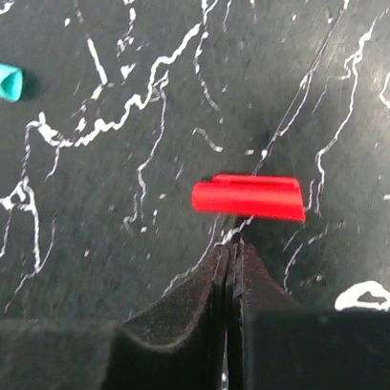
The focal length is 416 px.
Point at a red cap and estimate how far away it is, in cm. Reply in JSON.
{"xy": [249, 200], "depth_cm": 14.7}
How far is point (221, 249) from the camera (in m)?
0.156
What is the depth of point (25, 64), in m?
0.163
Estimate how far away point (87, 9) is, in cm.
15.4
